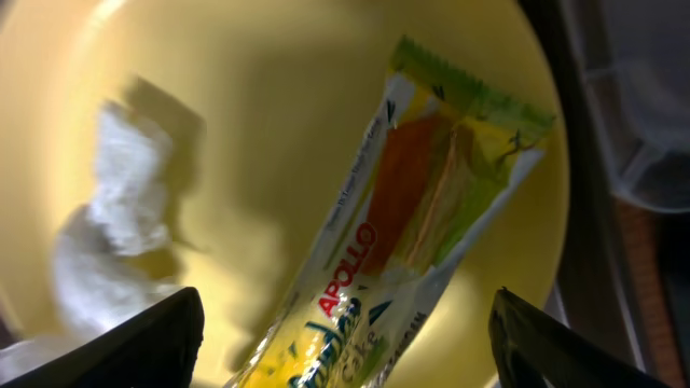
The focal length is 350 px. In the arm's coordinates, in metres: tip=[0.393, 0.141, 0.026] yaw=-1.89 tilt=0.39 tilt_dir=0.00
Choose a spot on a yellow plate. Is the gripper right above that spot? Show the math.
Yellow plate: pixel (254, 71)
Where the gripper would land: (347, 303)
Error right in the picture ≈ -0.037 m
Error up in the picture ≈ 0.077 m
Picture right, in the arm's axes = (cos(yaw), sin(yaw)) = (cos(-1.89), sin(-1.89)) = (-0.314, -0.949)
Picture up, in the arm's axes = (-sin(yaw), cos(yaw)) = (0.949, -0.314)
Move = error right × picture right + error up × picture up = -0.037 × (-0.314, -0.949) + 0.077 × (0.949, -0.314) = (0.085, 0.011) m
Goal = tip + move = (0.393, 0.141) + (0.085, 0.011) = (0.478, 0.152) m
Length of the move = √(0.085² + 0.011²) = 0.086 m
Lined up (within 0.02 m)? 0.086 ≥ 0.02, so no
